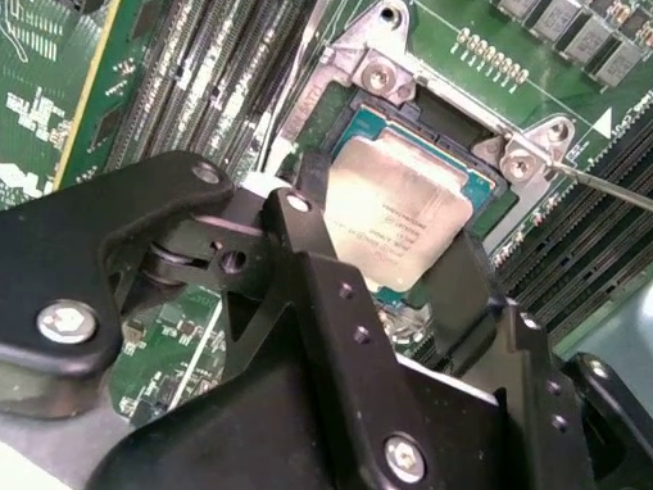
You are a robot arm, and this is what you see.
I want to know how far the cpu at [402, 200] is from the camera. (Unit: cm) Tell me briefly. Estimated at 14.5 centimeters.
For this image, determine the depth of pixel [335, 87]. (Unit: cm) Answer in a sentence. It's 13.6 centimeters away.
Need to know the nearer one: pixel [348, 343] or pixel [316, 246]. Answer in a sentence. Pretty sure it's pixel [348, 343].
